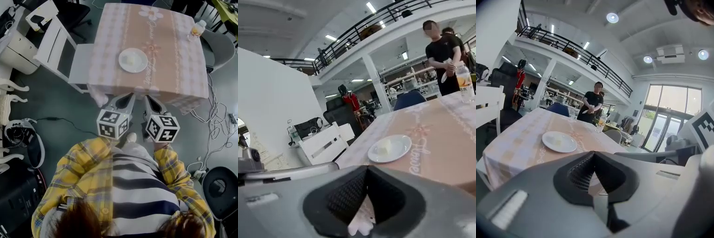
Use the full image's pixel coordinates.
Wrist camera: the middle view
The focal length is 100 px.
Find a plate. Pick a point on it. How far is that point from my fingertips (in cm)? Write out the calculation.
Where the fingertips would meet: pixel (361, 161), depth ~ 10.7 cm
Plate: pixel (389, 148), depth ~ 31.6 cm
Ahead = object depth - fingertip depth = 31.6 - 10.7 = 20.9 cm
Right of the fingertips ~ 7.7 cm
Down from the fingertips ~ 5.6 cm
Distance = sqrt(ahead**2 + right**2 + down**2) = sqrt(20.9**2 + 7.7**2 + 5.6**2) = 23.0 cm
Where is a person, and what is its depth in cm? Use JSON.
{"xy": [441, 54], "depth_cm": 84.9}
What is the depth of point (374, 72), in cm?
299.2
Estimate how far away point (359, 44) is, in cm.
279.5
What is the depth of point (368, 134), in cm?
53.7
